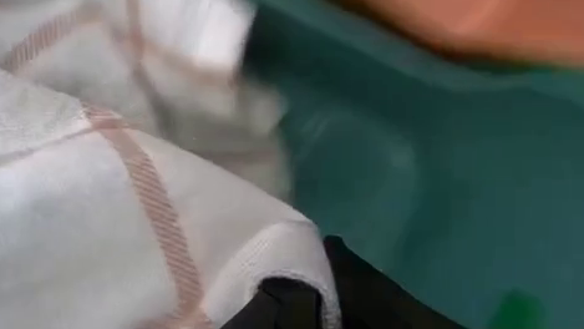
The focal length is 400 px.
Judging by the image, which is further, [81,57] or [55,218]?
[81,57]

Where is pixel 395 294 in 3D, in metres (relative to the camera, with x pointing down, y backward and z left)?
(0.023, -0.071, -0.018)

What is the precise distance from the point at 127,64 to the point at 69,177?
0.188 feet

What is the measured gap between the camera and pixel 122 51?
0.145 metres

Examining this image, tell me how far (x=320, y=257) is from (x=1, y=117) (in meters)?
0.093

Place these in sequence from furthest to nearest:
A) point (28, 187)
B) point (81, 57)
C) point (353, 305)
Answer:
1. point (81, 57)
2. point (28, 187)
3. point (353, 305)

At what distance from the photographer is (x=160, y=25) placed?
145 millimetres

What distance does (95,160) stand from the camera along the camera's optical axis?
106mm

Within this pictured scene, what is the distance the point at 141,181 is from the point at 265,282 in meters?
0.048

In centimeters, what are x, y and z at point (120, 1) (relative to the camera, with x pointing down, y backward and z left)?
(-5.6, -14.1, 6.0)

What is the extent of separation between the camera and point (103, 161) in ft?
0.347

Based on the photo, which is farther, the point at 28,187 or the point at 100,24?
the point at 100,24

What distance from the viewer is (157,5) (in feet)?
0.468

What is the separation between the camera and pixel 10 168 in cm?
10.4

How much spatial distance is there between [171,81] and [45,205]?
66 mm

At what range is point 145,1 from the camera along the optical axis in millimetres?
142

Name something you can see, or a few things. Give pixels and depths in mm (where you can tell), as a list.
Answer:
- white grid towel (292,259): 85 mm
- teal basket (436,197)

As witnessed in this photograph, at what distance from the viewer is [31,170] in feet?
0.342
